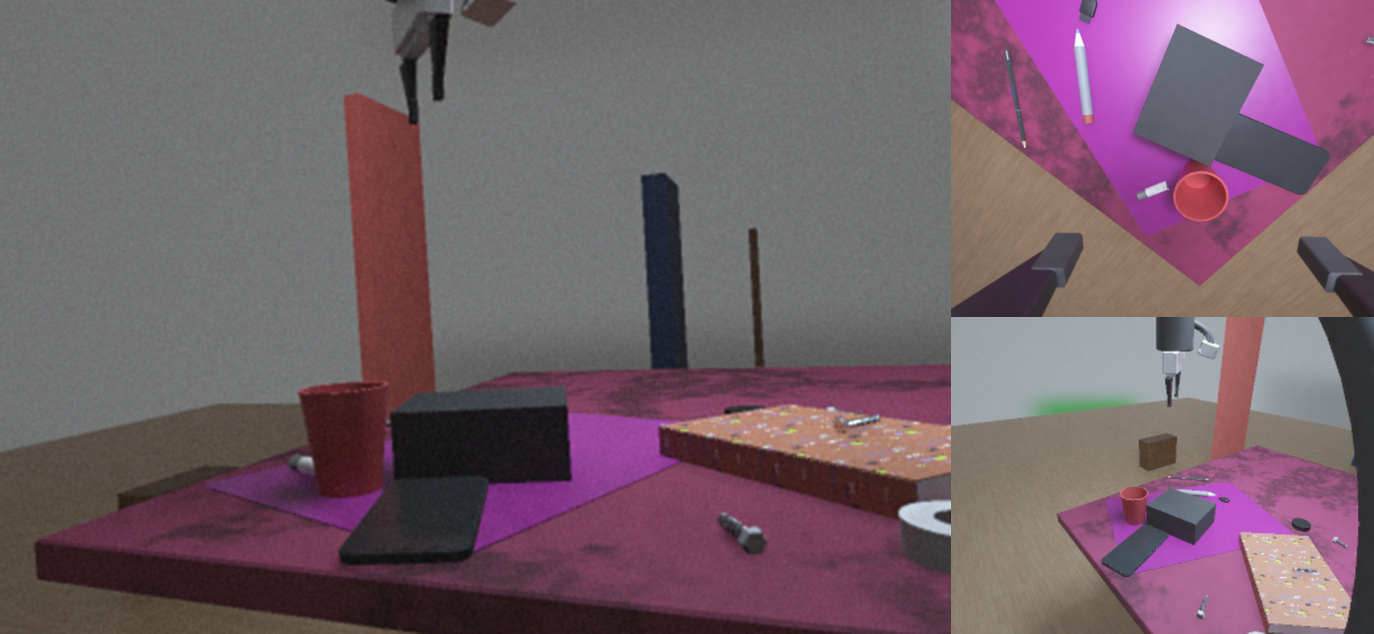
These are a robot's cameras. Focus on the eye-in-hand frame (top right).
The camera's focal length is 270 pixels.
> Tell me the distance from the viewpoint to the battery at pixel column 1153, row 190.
~412 millimeters
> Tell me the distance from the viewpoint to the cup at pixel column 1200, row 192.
~405 millimeters
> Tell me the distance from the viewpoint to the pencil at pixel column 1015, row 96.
~390 millimeters
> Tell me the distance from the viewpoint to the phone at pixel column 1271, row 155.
~389 millimeters
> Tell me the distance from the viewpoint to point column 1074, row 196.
~1194 millimeters
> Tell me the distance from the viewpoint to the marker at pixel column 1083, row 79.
~368 millimeters
